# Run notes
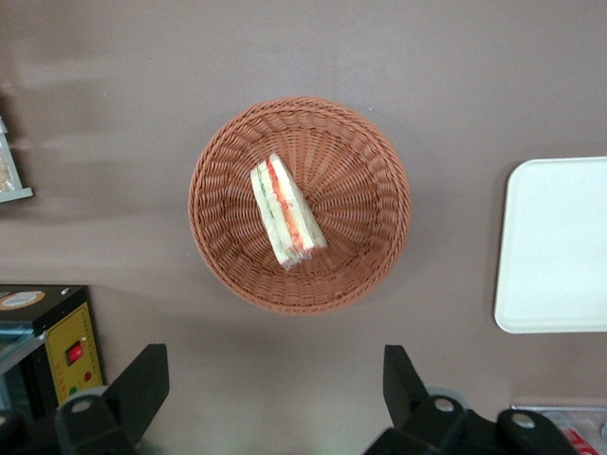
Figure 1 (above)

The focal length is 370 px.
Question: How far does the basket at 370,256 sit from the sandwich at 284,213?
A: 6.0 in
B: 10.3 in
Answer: A: 6.0 in

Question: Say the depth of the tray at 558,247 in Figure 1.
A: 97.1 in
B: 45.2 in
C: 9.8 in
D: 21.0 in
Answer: D: 21.0 in

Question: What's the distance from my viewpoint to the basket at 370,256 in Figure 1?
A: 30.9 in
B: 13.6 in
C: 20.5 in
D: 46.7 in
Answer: C: 20.5 in

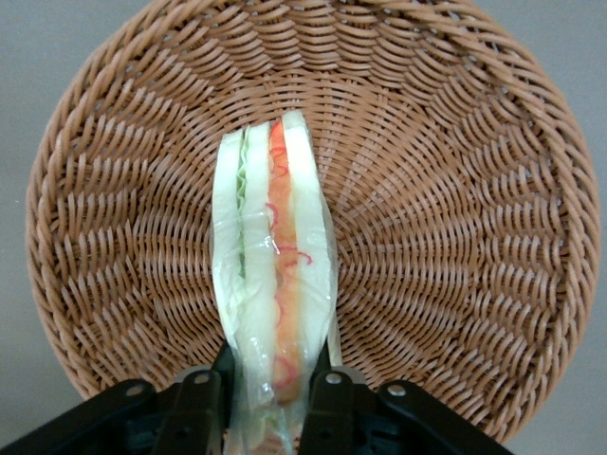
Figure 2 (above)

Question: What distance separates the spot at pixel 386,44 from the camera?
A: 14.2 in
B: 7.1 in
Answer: B: 7.1 in

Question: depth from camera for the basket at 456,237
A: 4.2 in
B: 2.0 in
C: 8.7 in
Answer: C: 8.7 in

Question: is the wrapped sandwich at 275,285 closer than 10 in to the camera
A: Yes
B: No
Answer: A: Yes

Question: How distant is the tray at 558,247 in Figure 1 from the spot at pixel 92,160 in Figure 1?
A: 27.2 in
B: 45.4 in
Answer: A: 27.2 in

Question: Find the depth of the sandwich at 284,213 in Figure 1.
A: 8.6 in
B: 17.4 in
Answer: B: 17.4 in

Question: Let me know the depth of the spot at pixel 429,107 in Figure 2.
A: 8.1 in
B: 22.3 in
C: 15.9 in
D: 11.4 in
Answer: A: 8.1 in

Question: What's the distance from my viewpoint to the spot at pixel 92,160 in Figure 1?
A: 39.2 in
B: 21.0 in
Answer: B: 21.0 in

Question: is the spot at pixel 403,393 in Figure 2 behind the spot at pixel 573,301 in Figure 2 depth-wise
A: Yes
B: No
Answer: B: No

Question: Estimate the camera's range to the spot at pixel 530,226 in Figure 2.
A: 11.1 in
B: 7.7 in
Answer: B: 7.7 in

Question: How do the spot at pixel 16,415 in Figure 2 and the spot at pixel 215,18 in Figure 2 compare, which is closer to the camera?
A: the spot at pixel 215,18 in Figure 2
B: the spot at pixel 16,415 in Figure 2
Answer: A: the spot at pixel 215,18 in Figure 2

